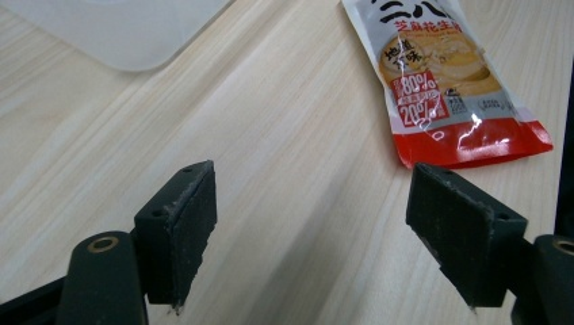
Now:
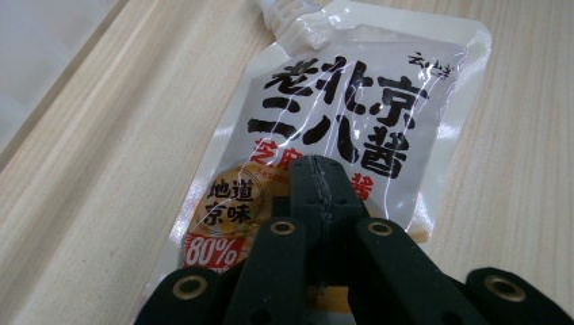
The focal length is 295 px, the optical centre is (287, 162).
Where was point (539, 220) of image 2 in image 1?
[541, 88]
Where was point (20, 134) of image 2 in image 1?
out of view
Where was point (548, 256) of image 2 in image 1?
[546, 105]
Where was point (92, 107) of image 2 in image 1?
out of view
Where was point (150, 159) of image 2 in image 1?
[312, 13]
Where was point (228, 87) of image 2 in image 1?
out of view
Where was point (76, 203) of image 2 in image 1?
[272, 23]
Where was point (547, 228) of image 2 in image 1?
[546, 93]
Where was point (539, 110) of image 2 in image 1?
[546, 37]
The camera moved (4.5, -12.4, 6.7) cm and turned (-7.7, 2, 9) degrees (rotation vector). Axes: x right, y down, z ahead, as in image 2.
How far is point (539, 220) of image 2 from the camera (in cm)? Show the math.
Match in image 1: (541, 88)
Lens distortion: small
Without the rotation = (541, 88) rotated by (7.7, -2, -9) degrees = (518, 7)
Parallax in y = 7 - 220 = -213 px
Pixels from centre = 7 - 162 = -155 px
Depth = (focal length * move down - pixels from centre * move ahead) / parallax = (295 * (-12.4) - (-155) * 6.7) / (-213) = (-3658 - (-1038.5)) / (-213) = -2619.5 / (-213) = 12.3 cm
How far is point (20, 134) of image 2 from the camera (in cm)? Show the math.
Match in image 1: out of view, so can't triangulate
Depth by eye ≈ 10.7 cm
